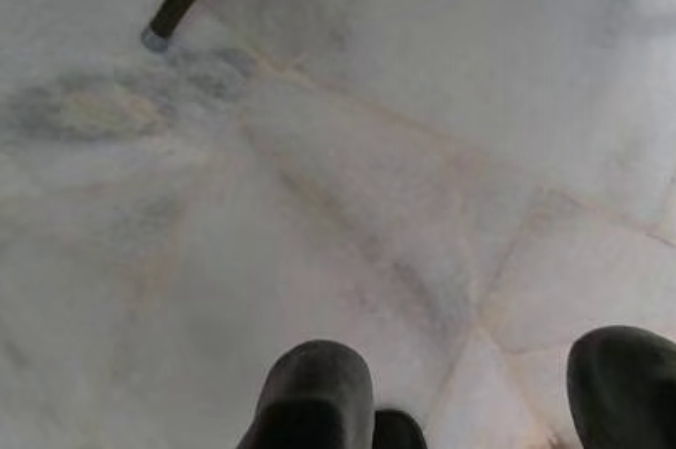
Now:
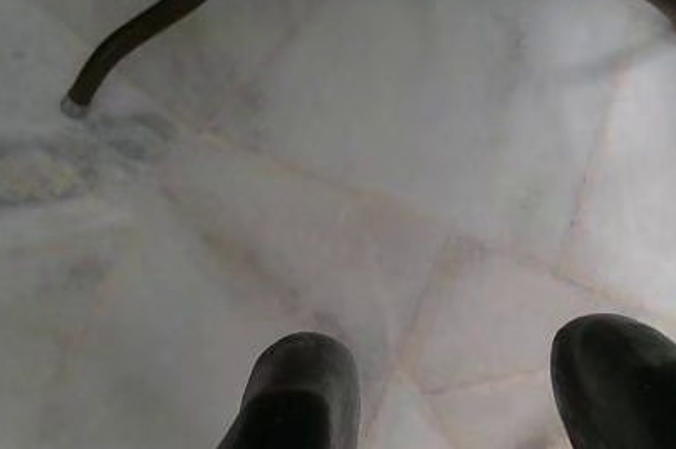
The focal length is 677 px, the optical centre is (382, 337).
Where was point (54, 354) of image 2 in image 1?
[129, 293]
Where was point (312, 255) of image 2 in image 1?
[394, 204]
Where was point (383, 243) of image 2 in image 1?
[469, 194]
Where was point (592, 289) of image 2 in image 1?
out of view
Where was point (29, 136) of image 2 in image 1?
[108, 69]
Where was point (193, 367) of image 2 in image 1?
[268, 314]
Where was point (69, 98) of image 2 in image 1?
[151, 30]
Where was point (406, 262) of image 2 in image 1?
[492, 215]
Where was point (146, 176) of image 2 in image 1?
[226, 115]
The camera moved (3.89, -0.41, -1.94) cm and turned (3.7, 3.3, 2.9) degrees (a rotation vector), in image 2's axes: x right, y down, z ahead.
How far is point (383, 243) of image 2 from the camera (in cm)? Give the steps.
Match in image 1: (469, 194)
Lens distortion: small
Corrected for the turn = (469, 194) rotated by (-3.7, -3.3, -2.9) degrees = (423, 237)
Shift in x = 423 − 383 = 40 px
Pixels from centre = 423 − 382 = 41 px
Depth = (focal length × move right − pixels from centre × move ahead) / shift = (677 × 3.89 − 41 × (-1.94)) / 40 = (2633.53 − (-79.54)) / 40 = 2713.07 / 40 = 67.8 cm
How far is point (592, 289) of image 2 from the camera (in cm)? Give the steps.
Match in image 1: out of view, so can't triangulate
Depth ≈ 66.1 cm
